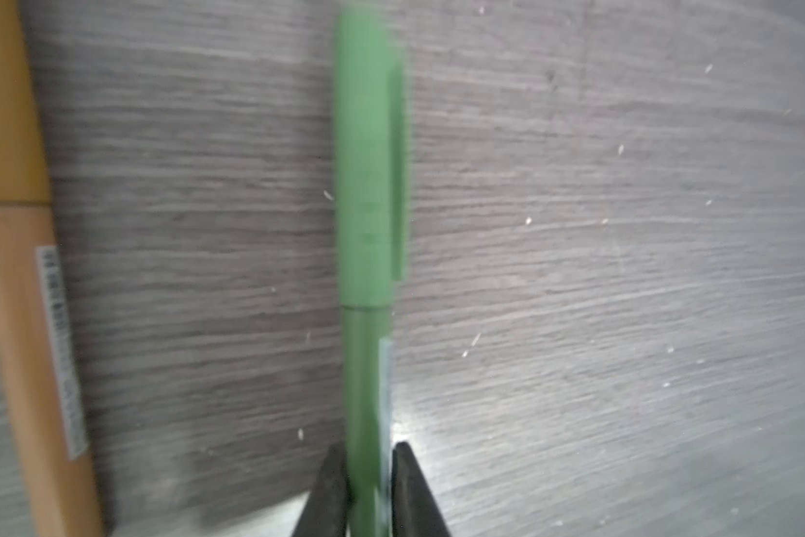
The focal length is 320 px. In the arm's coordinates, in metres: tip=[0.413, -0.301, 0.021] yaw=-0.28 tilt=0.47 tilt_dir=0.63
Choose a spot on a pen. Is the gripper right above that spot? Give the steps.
Pen: pixel (7, 215)
Where the gripper would land: (363, 466)
Error right in the image ≈ -0.071 m
Error up in the image ≈ 0.066 m
Image right, in the arm's axes = (cos(yaw), sin(yaw)) = (cos(-0.28), sin(-0.28)) = (0.961, -0.276)
Image up, in the arm's axes = (-sin(yaw), cos(yaw)) = (0.276, 0.961)
Move = error right × image right + error up × image up = -0.071 × (0.961, -0.276) + 0.066 × (0.276, 0.961) = (-0.050, 0.083) m
Target = tip + move = (0.413, -0.301) + (-0.050, 0.083) = (0.363, -0.218) m
Length of the move = √((-0.050)² + 0.083²) = 0.097 m
Lined up (within 0.02 m)? 0.097 ≥ 0.02, so no
